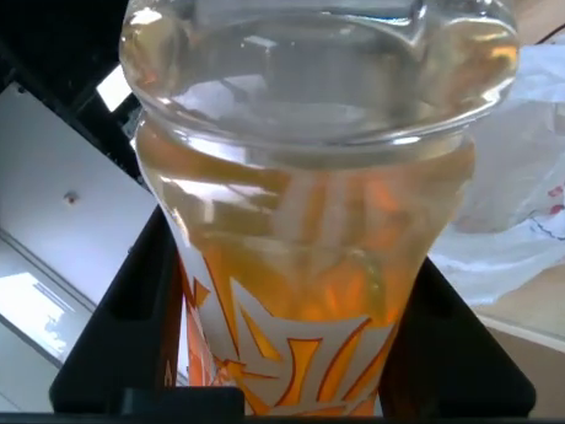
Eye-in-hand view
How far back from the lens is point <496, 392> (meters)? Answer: roughly 0.070 meters
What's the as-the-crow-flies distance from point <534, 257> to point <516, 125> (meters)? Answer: roughly 0.251 meters
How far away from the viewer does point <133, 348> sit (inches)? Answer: roughly 2.7 inches
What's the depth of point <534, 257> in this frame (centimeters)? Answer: roughly 40.8 centimeters
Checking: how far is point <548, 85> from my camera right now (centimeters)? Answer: roughly 53.1 centimeters
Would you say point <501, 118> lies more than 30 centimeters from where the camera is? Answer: yes
